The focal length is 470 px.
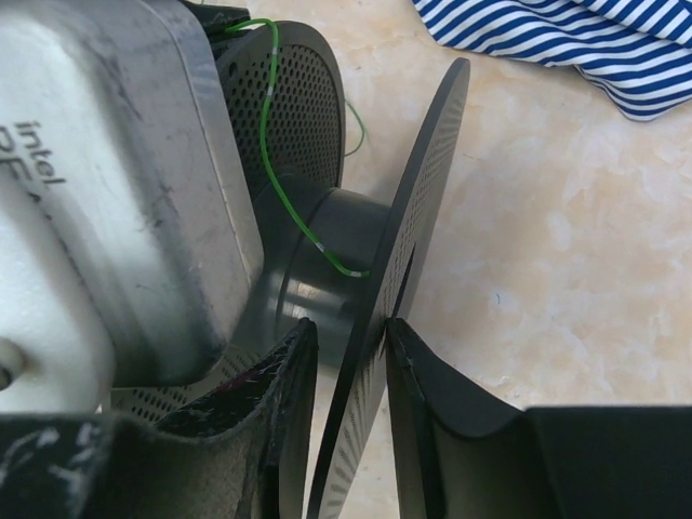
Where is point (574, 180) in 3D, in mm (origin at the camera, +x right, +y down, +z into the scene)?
(146, -51, 292)

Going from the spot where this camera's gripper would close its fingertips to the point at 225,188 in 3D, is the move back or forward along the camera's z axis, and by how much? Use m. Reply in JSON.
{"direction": "back", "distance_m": 0.090}

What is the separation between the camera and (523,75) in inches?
12.17

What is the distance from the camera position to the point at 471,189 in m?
0.304

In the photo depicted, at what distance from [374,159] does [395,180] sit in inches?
0.82

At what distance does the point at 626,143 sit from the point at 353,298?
0.231 meters

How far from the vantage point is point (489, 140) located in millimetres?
307

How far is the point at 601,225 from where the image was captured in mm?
284

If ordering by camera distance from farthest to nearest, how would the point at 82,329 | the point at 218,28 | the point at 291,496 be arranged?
the point at 218,28 > the point at 291,496 > the point at 82,329

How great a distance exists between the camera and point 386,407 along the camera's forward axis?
294 millimetres

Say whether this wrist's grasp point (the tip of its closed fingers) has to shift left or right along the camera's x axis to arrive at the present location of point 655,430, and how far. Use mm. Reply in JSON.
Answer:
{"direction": "right", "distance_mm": 20}

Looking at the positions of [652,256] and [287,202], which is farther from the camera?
[652,256]

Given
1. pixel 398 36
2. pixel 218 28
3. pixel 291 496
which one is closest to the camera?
pixel 291 496

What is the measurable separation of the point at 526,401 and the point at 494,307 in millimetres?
59

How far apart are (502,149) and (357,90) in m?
0.110

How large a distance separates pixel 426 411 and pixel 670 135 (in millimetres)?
300

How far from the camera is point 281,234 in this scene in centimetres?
17.4

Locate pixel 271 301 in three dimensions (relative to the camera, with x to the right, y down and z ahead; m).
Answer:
(-0.027, 0.015, 0.170)

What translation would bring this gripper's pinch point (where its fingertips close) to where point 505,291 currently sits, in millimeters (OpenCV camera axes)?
(98, -1, 141)

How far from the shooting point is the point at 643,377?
266mm

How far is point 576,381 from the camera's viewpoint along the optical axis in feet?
0.896

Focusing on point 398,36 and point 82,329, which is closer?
point 82,329

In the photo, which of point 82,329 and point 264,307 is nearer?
point 82,329

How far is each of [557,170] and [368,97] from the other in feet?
0.451

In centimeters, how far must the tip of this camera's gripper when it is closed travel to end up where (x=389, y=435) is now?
16.9

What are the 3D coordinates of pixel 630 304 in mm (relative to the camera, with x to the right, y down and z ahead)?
(172, 27, 273)

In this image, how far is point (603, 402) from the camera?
0.268 m
